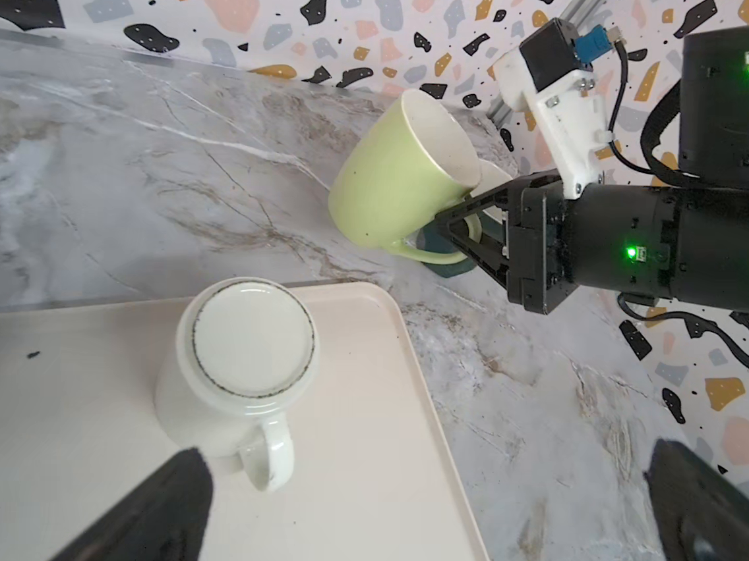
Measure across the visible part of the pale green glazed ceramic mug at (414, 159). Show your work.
Actual span ≈ 11.4 cm
Edge pixels: (390, 252), (431, 96)
Span in the image = √((431 - 390)² + (252 - 96)²) = 161 px
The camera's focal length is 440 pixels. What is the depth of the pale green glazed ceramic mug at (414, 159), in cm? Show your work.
Depth = focal length × actual span / span in the image = 440 × 11.4 / 161 = 31.2 cm
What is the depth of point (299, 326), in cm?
27.9
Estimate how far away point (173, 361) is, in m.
0.24
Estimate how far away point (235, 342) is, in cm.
25.2
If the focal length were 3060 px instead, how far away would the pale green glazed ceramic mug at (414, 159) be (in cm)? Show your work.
Depth = focal length × actual span / span in the image = 3060 × 11.4 / 161 = 216.7 cm
